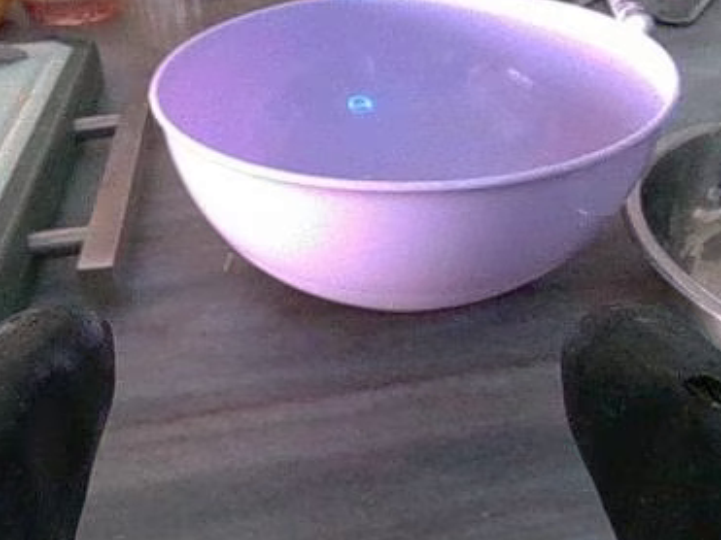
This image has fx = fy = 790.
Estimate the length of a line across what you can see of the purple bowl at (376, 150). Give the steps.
Real size ≈ 11.3 cm
Edge pixels: (170, 150), (652, 150)
Size in the image = 652 - 170 = 482 px
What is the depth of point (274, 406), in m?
0.20
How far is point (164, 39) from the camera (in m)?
0.37
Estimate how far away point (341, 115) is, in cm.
26.3
